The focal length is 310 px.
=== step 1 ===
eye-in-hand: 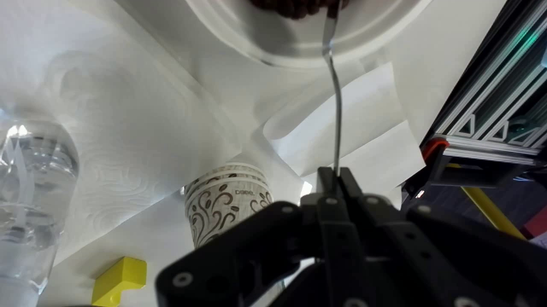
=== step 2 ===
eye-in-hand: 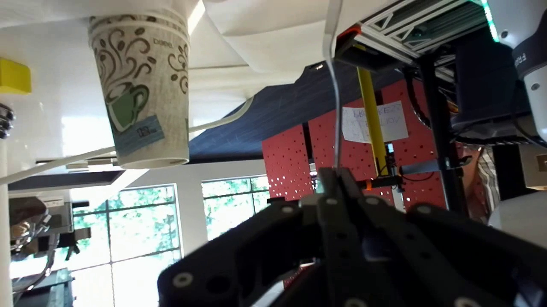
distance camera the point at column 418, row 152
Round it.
124 in

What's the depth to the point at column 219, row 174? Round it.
256 in

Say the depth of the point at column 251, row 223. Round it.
4 in

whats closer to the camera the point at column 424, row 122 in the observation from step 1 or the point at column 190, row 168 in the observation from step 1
The point at column 190, row 168 in the observation from step 1

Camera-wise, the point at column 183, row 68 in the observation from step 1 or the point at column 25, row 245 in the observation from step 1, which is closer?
The point at column 25, row 245 in the observation from step 1

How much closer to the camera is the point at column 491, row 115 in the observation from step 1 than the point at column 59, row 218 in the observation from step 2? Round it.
68 in

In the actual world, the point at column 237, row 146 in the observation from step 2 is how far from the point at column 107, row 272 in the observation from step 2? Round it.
120 in

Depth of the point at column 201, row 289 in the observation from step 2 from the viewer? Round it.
3 in

